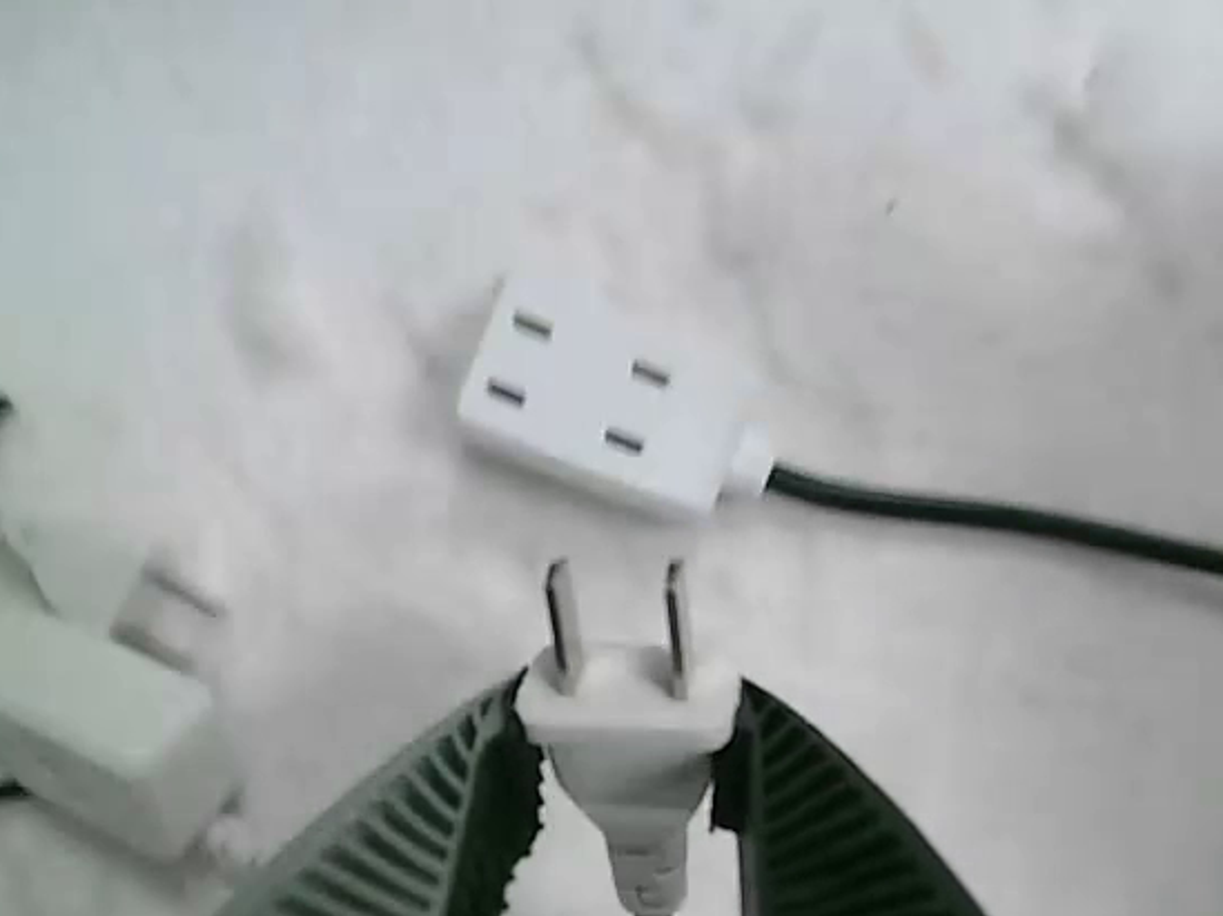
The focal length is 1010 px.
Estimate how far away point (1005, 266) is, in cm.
17.3
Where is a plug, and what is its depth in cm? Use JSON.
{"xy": [629, 718], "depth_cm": 11.5}
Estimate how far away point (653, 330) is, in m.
0.184
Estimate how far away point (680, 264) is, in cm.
18.7
